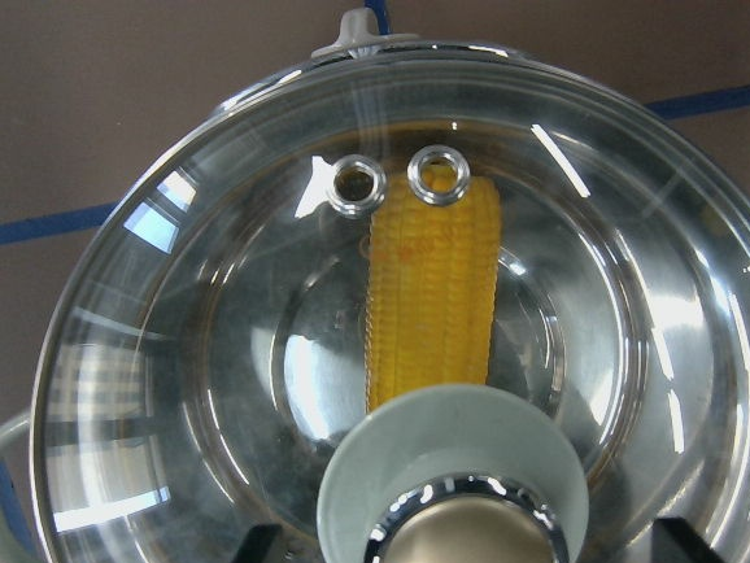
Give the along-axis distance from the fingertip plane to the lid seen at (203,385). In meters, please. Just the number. 0.076
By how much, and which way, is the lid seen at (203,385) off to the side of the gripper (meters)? left by 0.096
